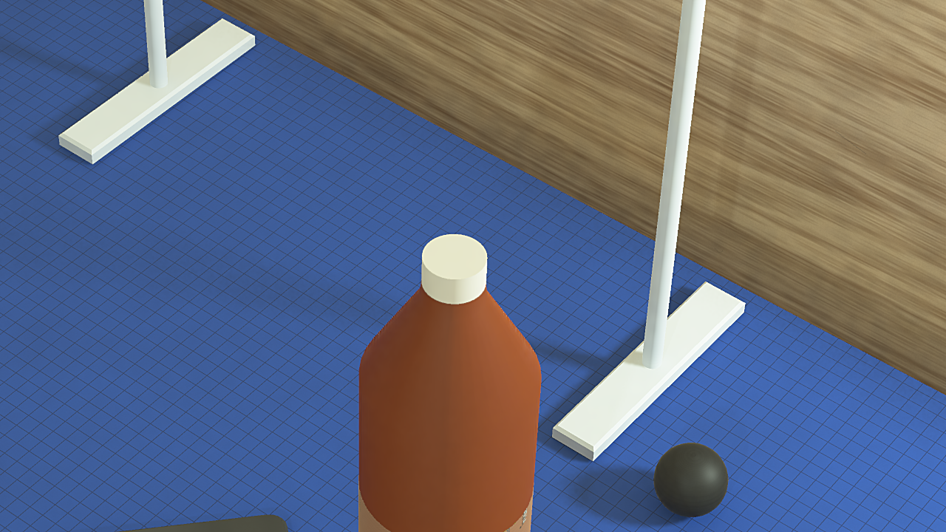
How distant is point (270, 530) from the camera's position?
1.448 meters

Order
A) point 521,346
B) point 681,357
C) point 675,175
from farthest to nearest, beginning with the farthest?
point 681,357 → point 675,175 → point 521,346

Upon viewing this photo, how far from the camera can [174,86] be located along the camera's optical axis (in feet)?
5.631

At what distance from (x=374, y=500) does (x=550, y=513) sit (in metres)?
0.238

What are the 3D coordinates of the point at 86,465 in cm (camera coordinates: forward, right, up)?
(149.0, -22.5, -11.6)

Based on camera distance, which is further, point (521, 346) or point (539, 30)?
point (539, 30)

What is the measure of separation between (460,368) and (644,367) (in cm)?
37.0

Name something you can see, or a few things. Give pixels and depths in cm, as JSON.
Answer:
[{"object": "bottle", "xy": [448, 406], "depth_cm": 119.5}]

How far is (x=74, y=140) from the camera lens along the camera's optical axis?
1674mm

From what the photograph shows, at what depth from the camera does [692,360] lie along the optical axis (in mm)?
1560

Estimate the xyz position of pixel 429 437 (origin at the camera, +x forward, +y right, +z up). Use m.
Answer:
(1.200, -0.021, -0.080)

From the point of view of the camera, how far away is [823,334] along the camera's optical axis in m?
1.586

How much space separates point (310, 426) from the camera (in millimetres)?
1517

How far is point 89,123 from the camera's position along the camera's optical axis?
1.686m

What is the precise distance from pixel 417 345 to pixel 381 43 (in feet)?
2.255

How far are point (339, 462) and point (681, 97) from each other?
0.986 feet

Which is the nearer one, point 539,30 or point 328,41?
point 539,30

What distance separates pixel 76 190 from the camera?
1657 mm
